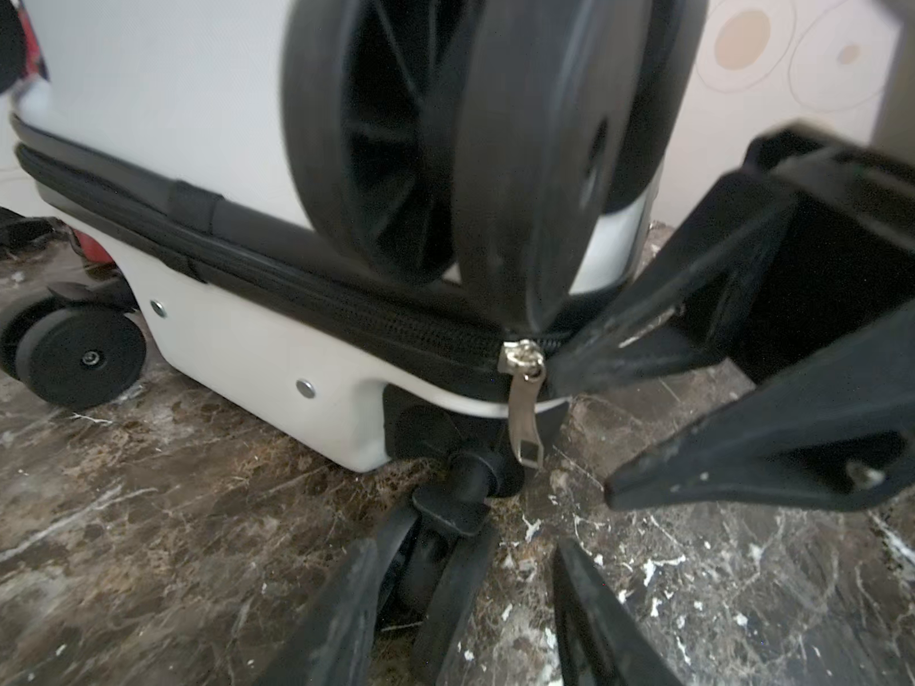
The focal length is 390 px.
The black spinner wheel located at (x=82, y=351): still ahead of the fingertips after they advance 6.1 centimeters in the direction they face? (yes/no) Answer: yes
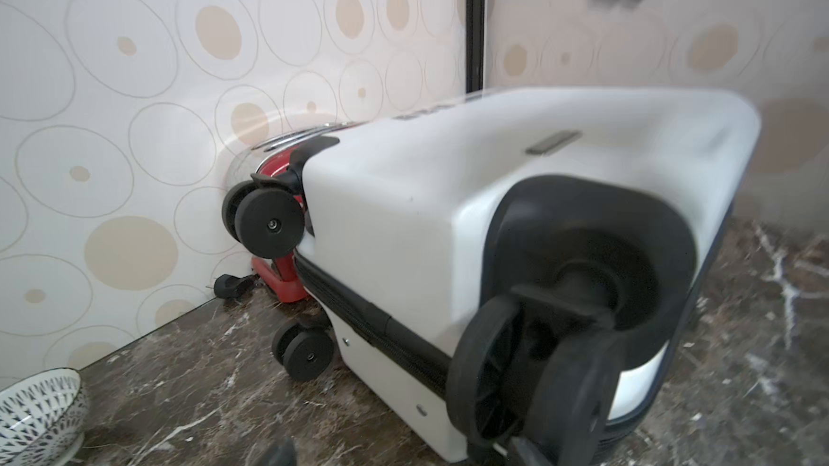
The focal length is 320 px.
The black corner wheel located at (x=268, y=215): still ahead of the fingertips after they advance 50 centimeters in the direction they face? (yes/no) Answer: no
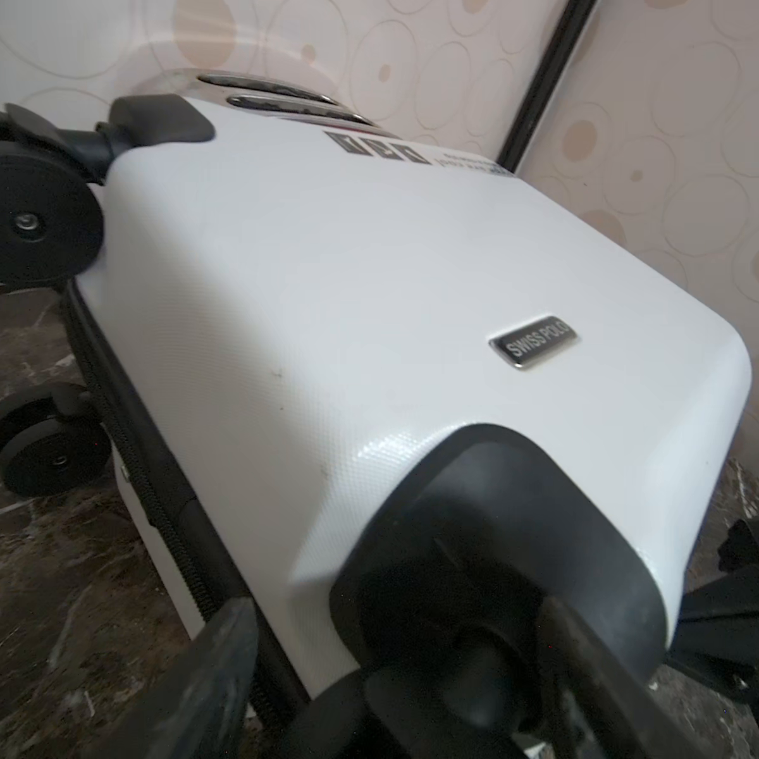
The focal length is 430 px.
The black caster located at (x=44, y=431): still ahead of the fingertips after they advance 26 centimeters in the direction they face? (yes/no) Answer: no
